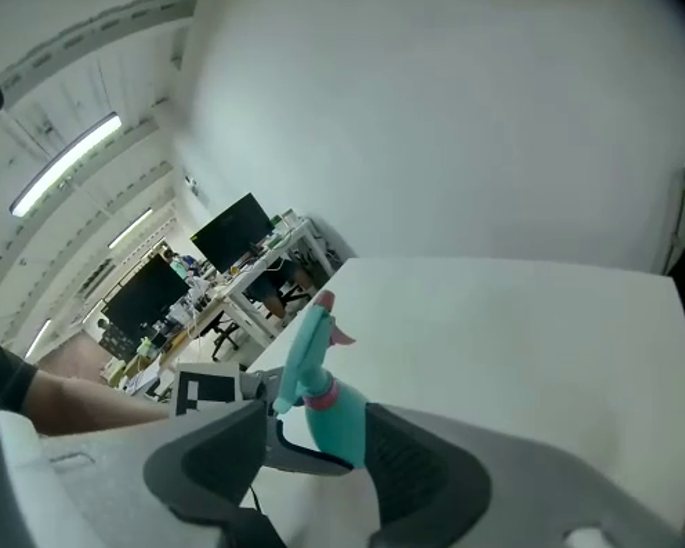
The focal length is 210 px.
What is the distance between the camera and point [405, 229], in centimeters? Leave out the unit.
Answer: 139.8
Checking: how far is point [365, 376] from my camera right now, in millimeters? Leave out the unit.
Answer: 346
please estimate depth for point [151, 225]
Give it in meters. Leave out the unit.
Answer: 3.707
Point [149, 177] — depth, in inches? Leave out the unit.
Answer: 110.5
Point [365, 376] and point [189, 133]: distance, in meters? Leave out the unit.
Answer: 3.111
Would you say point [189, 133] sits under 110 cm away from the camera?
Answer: no
